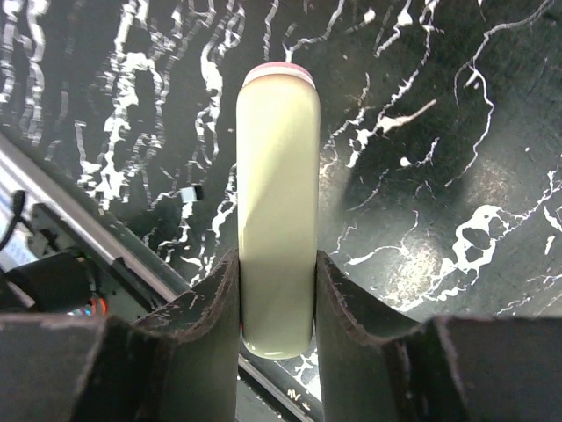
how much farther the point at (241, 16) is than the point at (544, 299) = 4.6 cm
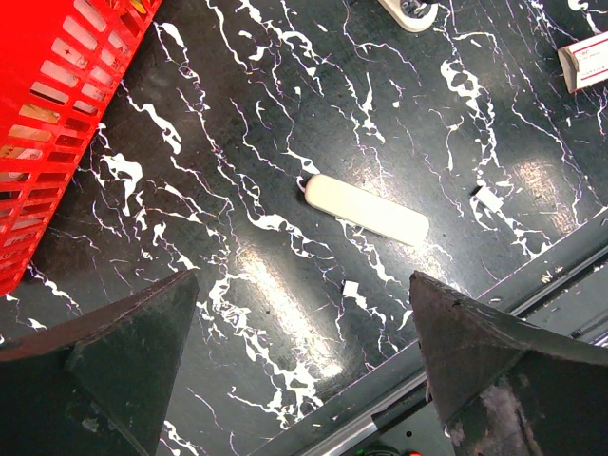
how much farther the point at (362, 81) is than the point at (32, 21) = 13.6 cm
